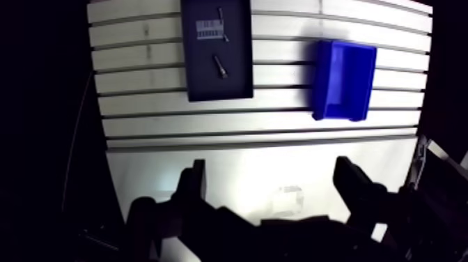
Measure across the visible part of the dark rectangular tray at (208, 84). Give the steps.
Physical size ≈ 12.8 cm
Edge pixels: (183, 51), (252, 48)
Apparent size = √((252 - 183)² + (51 - 48)²) = 69 px
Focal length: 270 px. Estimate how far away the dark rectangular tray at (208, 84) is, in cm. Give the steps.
Distance from the camera = focal length · physical size / apparent size = 270 · 12.8 / 69 = 50.1 cm
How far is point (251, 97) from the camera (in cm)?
50.9
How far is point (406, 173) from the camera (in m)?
0.632
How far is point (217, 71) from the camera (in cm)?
50.9
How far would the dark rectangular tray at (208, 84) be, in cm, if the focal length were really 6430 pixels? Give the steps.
Distance from the camera = focal length · physical size / apparent size = 6430 · 12.8 / 69 = 1192.8 cm
